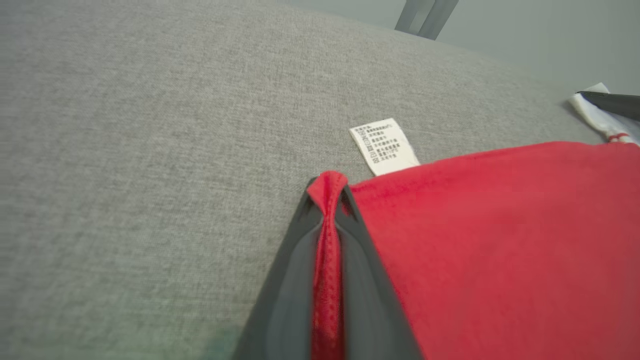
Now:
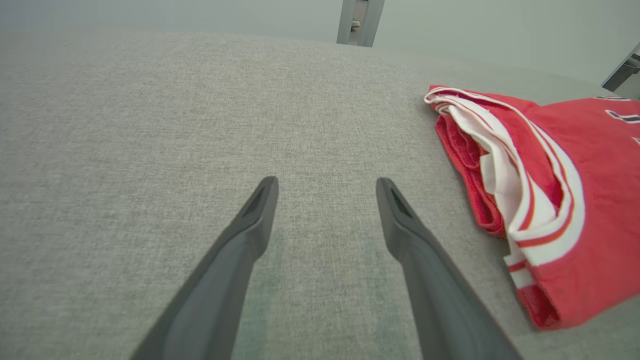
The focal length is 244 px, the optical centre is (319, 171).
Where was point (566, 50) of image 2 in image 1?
out of view
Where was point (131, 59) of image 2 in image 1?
[148, 61]
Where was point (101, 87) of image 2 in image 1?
[88, 140]
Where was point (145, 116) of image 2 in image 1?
[188, 249]
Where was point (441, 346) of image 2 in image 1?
on the gripper
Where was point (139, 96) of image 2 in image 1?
[169, 176]
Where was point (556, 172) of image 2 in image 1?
out of view
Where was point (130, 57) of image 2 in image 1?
[145, 54]
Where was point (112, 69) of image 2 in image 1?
[111, 84]
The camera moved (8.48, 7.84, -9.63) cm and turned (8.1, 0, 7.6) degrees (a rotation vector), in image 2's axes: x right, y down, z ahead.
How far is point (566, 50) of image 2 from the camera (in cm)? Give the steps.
In image 1: out of view, so can't triangulate
Estimated depth ~ 69.3 cm
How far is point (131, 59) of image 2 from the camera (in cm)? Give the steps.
In image 1: (148, 61)
Lens distortion: too large to triangulate
Estimated depth ~ 22.0 cm
